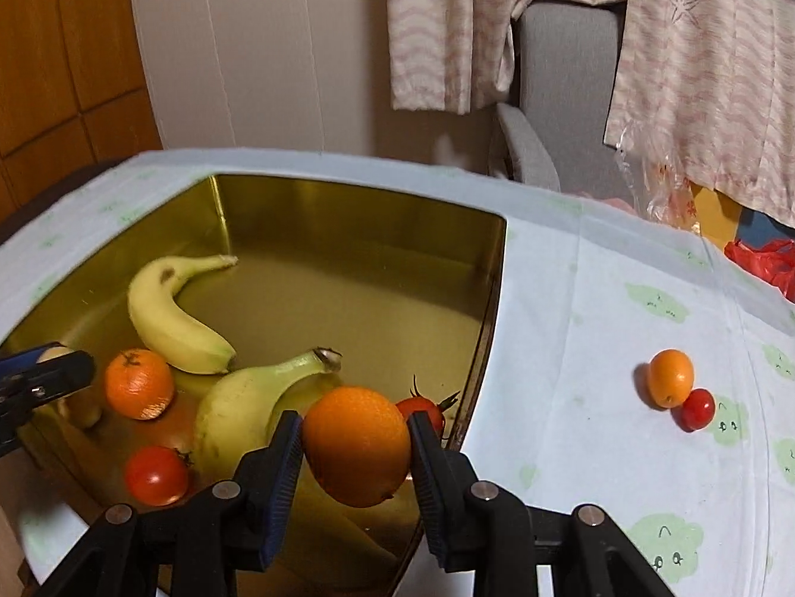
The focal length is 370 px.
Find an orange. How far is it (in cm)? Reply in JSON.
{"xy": [355, 445], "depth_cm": 10.3}
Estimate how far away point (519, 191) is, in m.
0.376
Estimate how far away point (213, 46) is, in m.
1.030
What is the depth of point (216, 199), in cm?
33.3
